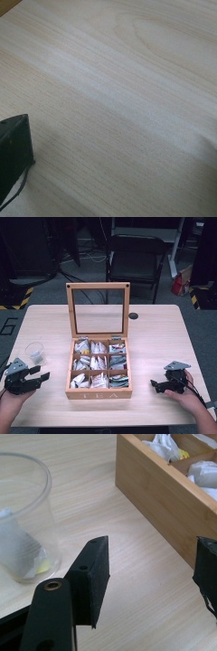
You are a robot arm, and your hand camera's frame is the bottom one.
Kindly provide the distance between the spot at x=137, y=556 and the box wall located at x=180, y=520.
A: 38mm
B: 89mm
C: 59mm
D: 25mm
C
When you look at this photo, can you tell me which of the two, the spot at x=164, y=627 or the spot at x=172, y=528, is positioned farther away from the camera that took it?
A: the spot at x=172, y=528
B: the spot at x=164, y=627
A
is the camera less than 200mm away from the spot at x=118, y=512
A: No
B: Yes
A
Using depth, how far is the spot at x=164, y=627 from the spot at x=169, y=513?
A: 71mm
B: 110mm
B
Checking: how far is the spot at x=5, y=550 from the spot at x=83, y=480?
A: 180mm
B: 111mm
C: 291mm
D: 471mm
A
